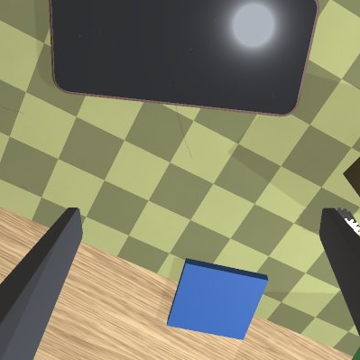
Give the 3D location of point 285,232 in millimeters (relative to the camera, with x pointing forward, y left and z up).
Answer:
(310, -81, -40)

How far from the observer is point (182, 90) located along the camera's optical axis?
0.840ft

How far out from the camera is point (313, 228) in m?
0.308

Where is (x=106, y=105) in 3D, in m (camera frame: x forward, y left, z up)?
(0.271, 0.048, 0.049)

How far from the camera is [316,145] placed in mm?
278

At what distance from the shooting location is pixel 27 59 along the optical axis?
0.853 ft

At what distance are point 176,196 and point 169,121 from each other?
58 millimetres

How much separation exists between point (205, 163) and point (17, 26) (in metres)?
0.147

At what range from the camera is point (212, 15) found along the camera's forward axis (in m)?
0.235

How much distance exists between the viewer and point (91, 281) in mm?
339

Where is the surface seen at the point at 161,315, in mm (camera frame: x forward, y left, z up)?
(353, 15, -116)

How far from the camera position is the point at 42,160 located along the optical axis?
29.1cm

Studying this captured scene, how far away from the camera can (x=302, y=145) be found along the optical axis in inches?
10.94

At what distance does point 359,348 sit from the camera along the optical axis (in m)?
0.360
